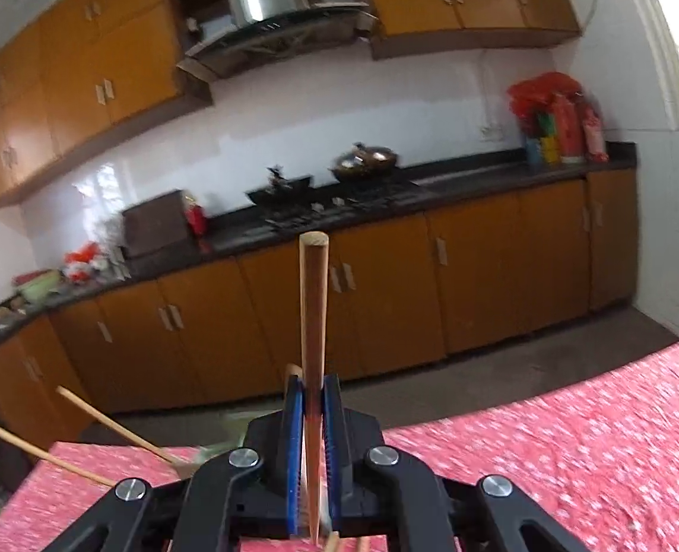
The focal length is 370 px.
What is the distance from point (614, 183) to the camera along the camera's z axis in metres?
1.34

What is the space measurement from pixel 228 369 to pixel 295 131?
125.2 cm

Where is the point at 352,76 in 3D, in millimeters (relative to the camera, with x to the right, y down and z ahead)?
(83, -1064, 1749)

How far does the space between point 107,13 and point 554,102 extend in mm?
2307

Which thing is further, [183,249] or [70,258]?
[70,258]

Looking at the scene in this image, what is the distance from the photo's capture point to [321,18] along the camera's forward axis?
1.27 meters

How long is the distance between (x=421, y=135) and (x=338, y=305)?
1044 millimetres

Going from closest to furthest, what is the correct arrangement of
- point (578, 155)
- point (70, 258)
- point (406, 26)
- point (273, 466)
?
point (273, 466)
point (406, 26)
point (578, 155)
point (70, 258)

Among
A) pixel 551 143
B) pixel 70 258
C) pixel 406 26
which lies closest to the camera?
pixel 406 26

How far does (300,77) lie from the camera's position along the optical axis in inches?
68.73

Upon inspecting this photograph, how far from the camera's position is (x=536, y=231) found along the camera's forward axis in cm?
141.7

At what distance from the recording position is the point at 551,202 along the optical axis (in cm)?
137.6

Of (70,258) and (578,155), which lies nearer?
(578,155)

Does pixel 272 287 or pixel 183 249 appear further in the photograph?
pixel 183 249

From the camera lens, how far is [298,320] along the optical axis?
152.0cm

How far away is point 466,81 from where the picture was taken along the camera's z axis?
175.3 cm

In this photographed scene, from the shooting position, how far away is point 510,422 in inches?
16.84

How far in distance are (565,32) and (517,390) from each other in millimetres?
1806

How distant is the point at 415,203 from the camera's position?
1.38 meters

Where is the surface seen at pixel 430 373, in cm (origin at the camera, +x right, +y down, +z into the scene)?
(42.1, 43.8, 160.3)

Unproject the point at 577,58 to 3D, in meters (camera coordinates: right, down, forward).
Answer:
(1.356, -1.228, 1.458)

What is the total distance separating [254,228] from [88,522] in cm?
166.0

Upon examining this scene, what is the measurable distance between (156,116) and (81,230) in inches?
38.84
